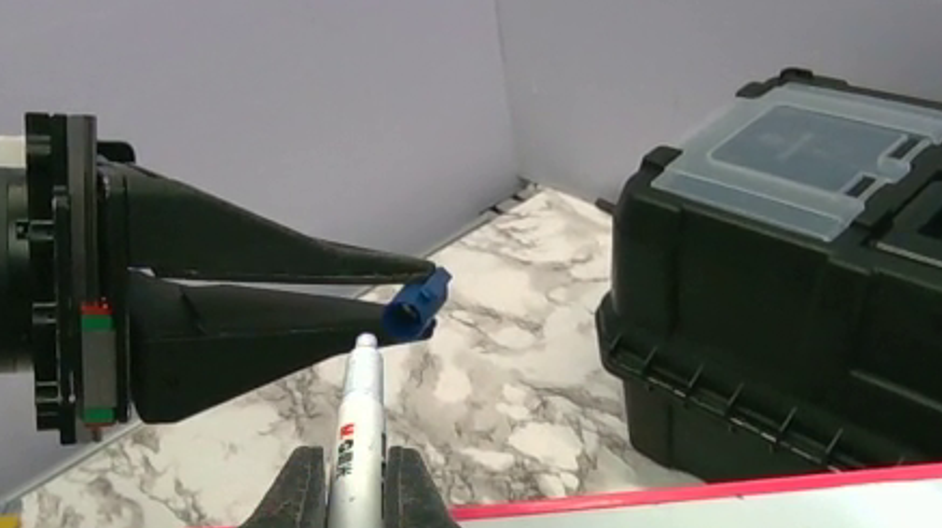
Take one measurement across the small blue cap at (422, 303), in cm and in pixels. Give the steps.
True size: about 2.3 cm
Opposite edges: (389, 337), (449, 278)
Apparent size = sqrt((449 - 389)^2 + (337 - 278)^2) = 84 px
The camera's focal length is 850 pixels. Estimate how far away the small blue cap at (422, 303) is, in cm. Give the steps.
Distance = focal length * true size / apparent size = 850 * 2.3 / 84 = 23.3 cm
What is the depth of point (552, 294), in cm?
74.6
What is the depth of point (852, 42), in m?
0.553
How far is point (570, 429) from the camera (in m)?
0.620
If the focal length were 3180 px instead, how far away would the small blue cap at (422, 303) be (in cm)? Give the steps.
Distance = focal length * true size / apparent size = 3180 * 2.3 / 84 = 87.1 cm
